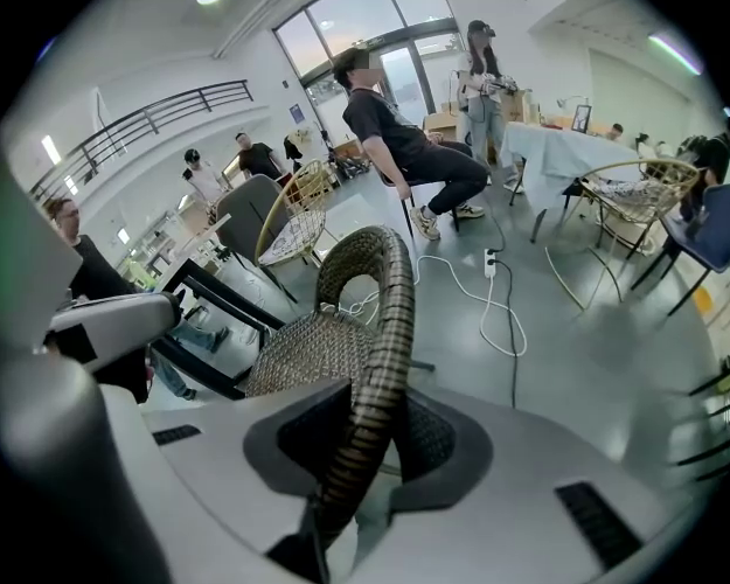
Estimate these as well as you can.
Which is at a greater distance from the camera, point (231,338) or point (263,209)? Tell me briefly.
For point (231,338) versus point (263,209), the deeper object is point (231,338).
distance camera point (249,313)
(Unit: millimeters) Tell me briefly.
From where the picture was taken, point (249,313) is about 709 millimetres away.
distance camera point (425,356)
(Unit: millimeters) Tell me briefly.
In camera coordinates, point (425,356) has a depth of 706 millimetres.
